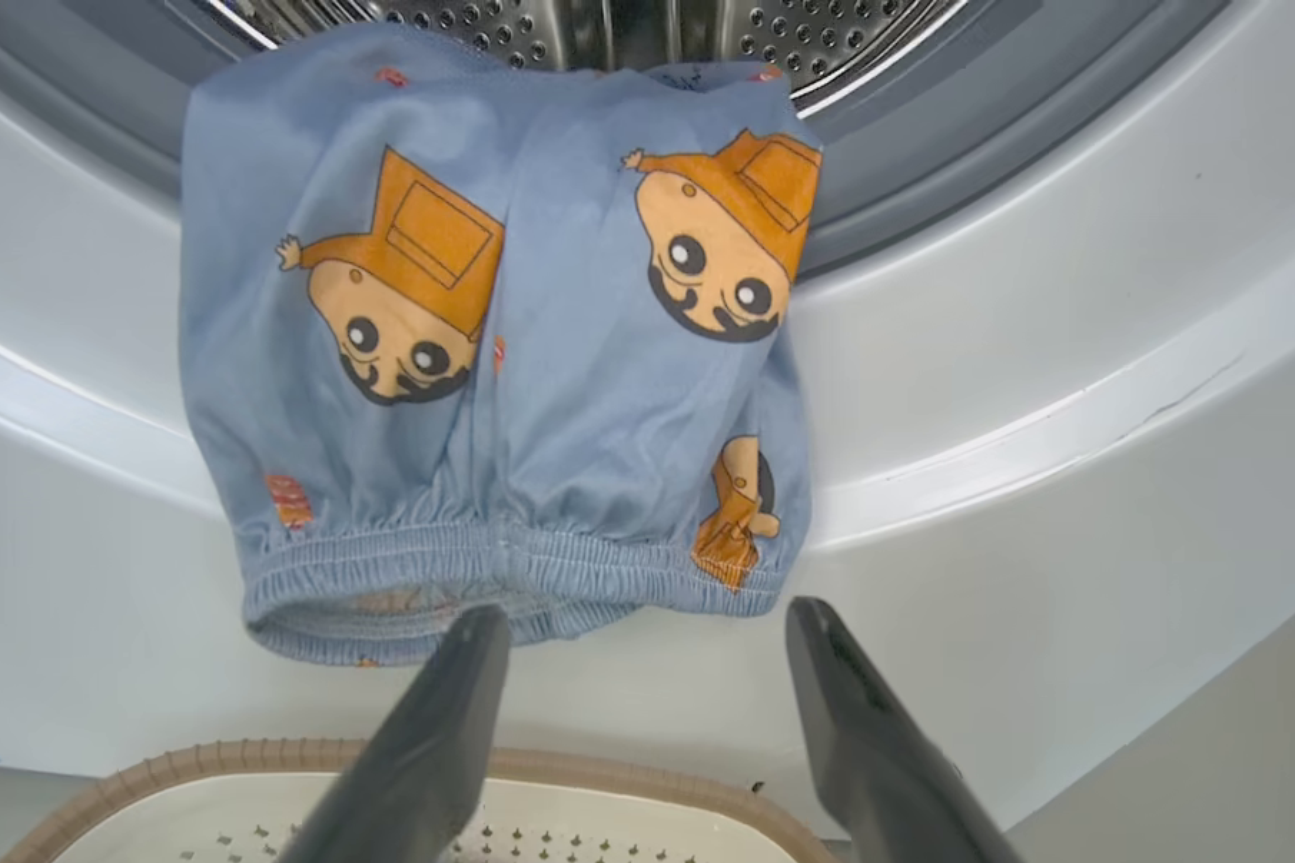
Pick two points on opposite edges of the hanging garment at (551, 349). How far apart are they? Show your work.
Physical size ≈ 14.7 cm
Opposite edges: (179, 338), (792, 357)
Size in the image = √((792 - 179)² + (357 - 338)²) = 613 px
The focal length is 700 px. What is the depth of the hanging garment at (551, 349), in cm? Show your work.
Distance = focal length · physical size / size in the image = 700 · 14.7 / 613 = 16.8 cm
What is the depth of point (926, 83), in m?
0.156
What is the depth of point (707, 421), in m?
0.159
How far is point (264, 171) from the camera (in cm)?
15.3
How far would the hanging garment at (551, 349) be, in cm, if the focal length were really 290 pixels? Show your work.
Distance = focal length · physical size / size in the image = 290 · 14.7 / 613 = 7.0 cm
